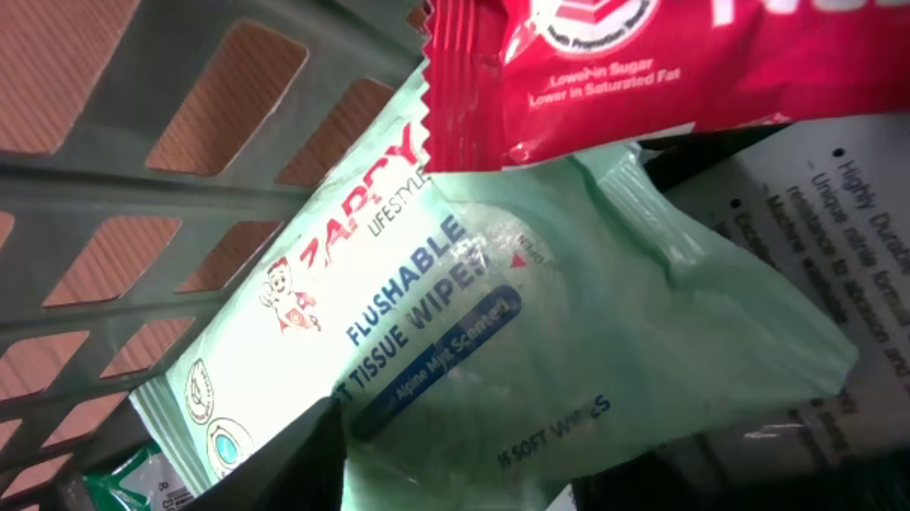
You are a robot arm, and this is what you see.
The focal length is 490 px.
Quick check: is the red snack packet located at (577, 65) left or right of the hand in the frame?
right
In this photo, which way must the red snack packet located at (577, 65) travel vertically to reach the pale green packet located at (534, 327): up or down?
down
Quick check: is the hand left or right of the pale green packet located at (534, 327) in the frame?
left
